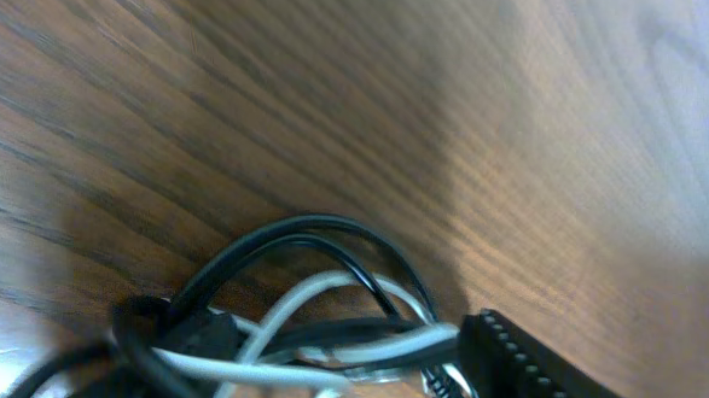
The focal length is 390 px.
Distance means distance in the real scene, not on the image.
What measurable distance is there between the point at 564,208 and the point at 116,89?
0.633ft

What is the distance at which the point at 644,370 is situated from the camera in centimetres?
27.2

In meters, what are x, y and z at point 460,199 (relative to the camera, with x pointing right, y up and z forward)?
(0.041, 0.000, 0.154)

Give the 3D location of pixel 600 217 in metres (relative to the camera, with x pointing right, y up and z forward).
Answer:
(0.134, -0.010, 0.215)

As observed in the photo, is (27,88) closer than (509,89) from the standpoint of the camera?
Yes

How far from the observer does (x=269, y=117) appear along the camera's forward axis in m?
0.11

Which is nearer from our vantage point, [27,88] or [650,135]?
[27,88]

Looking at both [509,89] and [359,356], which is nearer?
[359,356]

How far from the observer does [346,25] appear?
118 millimetres

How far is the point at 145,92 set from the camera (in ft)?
0.30

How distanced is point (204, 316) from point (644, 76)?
25.9 cm

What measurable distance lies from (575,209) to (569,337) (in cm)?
7.0

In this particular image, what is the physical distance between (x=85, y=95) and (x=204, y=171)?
0.101ft

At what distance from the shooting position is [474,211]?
159 millimetres

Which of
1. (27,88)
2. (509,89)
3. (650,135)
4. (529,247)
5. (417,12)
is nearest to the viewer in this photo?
(27,88)

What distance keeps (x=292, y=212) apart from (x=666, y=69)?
25.2 cm

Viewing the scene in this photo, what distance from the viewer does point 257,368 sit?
10.3cm

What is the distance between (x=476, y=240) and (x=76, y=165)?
138mm

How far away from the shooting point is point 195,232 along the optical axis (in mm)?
102

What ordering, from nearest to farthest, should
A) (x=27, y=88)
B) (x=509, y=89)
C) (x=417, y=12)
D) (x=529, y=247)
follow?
(x=27, y=88), (x=417, y=12), (x=509, y=89), (x=529, y=247)

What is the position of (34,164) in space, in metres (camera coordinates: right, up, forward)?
(-0.069, 0.007, 0.082)

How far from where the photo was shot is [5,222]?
0.08m

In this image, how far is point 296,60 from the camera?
0.11 metres
